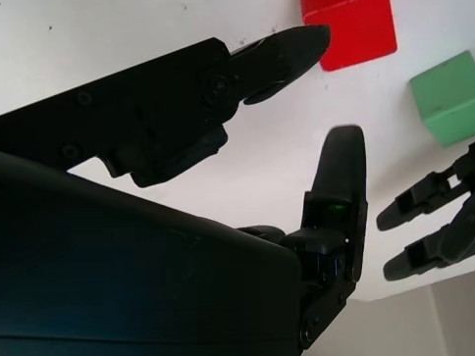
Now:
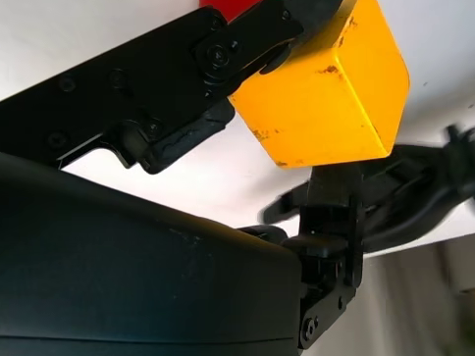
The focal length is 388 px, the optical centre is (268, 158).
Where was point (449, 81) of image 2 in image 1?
out of view
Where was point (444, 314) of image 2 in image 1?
out of view
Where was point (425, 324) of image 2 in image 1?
out of view
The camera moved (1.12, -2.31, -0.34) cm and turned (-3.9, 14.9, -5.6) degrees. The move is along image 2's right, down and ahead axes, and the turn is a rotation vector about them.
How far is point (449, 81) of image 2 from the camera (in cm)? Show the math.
In image 1: out of view, so can't triangulate
Depth by eye ~ 32.2 cm
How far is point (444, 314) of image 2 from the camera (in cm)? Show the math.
In image 1: out of view, so can't triangulate
Depth by eye ~ 174.0 cm
